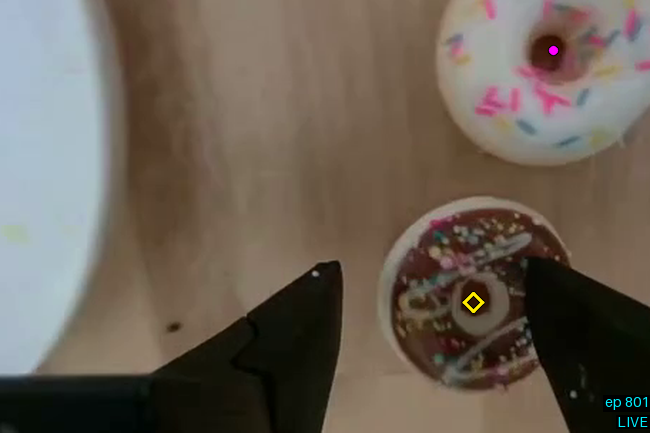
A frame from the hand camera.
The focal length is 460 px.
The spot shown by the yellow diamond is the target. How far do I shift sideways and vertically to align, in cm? right by 1.0 and down by 0.7
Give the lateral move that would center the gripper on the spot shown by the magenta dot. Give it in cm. right by 2.8
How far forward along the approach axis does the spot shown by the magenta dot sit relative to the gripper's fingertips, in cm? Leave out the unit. 1.4
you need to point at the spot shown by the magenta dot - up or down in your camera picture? up
